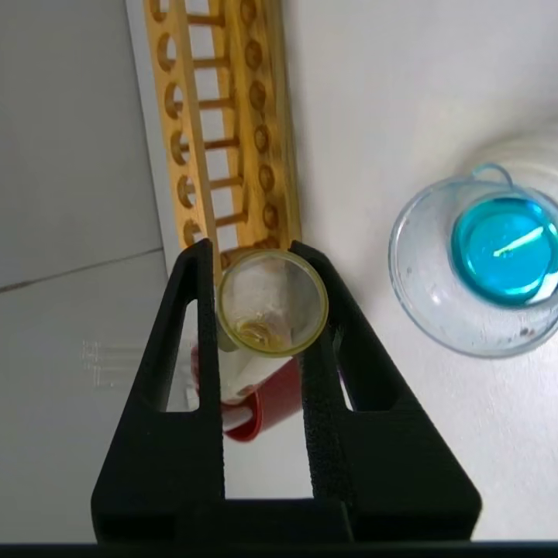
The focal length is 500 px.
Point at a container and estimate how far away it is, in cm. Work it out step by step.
Pixel: (487, 267)
Edge pixels: (434, 340), (532, 188)
Span in the image = sqrt((532 - 434)^2 + (340 - 188)^2) = 181 px
Actual span ≈ 8.8 cm
Distance from the camera = focal length * actual span / span in the image = 500 * 8.8 / 181 = 24.3 cm
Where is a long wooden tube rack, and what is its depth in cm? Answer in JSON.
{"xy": [224, 117], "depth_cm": 39.4}
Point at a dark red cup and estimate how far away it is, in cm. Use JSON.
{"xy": [274, 402], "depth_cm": 33.4}
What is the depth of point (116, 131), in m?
0.512
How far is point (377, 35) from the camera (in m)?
0.289
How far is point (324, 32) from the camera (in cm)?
31.8
